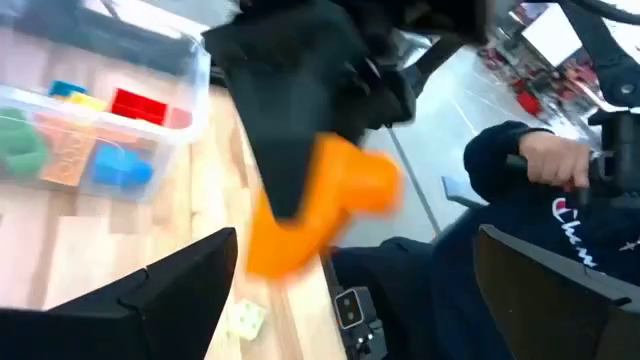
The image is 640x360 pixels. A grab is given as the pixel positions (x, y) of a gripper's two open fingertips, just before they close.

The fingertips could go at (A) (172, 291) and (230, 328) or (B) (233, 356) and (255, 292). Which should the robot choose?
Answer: B

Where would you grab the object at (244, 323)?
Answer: [[224, 310], [263, 331]]

